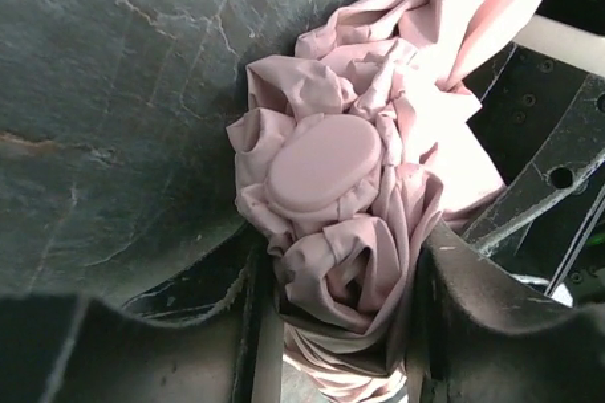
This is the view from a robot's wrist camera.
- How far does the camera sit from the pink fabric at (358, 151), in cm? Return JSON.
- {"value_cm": 10.9}
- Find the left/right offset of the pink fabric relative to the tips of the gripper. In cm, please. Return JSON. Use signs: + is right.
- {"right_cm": 0.3}
